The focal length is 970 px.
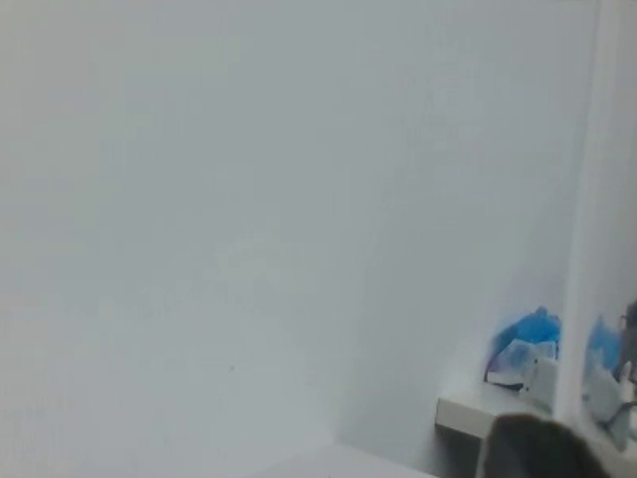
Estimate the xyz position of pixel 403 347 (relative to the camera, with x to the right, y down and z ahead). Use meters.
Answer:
(0.074, 0.095, 0.857)

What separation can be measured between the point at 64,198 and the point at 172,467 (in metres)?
0.212

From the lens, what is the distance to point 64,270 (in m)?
0.538

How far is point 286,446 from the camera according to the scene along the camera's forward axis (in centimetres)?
74.3

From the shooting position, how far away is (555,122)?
40.22 inches

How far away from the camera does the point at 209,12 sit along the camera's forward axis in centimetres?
59.3

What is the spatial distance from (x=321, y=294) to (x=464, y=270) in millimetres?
223

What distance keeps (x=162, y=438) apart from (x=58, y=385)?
4.07 inches

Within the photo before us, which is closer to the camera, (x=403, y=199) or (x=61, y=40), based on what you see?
(x=61, y=40)

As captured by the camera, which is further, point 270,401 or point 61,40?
point 270,401

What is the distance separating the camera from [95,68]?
0.530 m

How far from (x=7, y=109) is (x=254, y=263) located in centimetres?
23.2

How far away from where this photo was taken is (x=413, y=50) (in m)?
0.783

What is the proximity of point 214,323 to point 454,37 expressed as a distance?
0.341m

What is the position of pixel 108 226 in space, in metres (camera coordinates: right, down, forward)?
(-0.122, -0.007, 0.558)

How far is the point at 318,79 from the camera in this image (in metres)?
0.692

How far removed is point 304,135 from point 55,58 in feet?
0.738

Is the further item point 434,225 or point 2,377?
point 434,225

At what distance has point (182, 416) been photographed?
639 mm

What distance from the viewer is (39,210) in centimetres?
51.6

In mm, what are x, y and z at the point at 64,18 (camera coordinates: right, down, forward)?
(-134, -117, 508)
